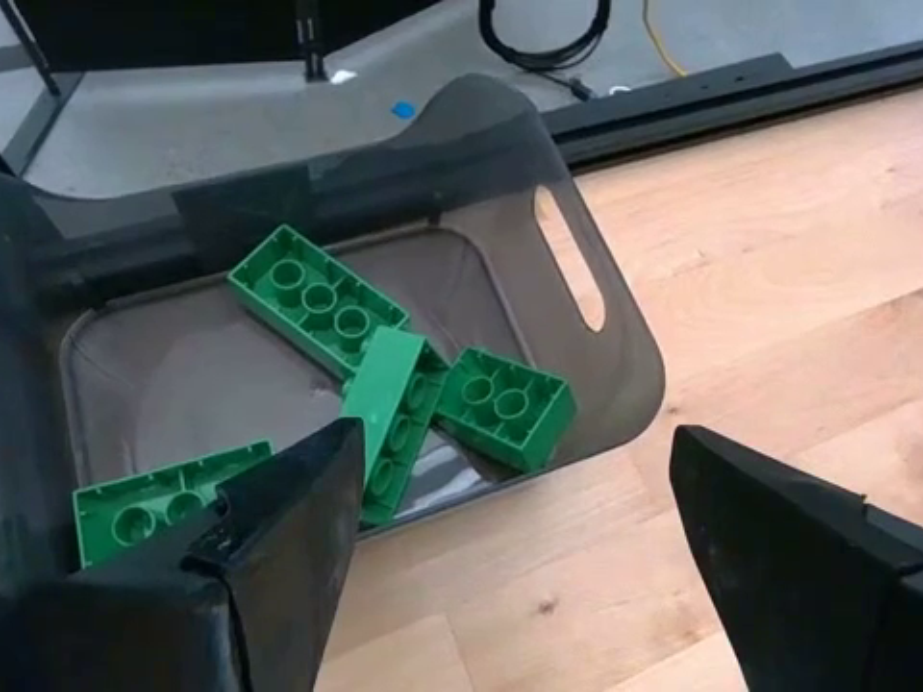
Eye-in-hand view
Q1. Fingertips: closer than 6 centimeters to the gray bin at (606, 327)?
A1. No.

